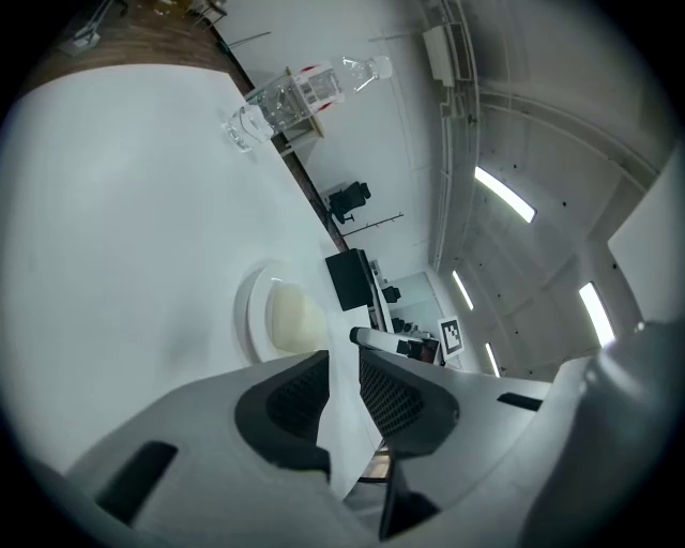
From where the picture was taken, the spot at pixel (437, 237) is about 402 cm away.
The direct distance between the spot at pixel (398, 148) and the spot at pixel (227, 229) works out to 342 cm.
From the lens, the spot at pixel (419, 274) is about 540 cm away.
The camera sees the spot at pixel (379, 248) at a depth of 458 cm.
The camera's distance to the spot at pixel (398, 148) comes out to 244 cm.
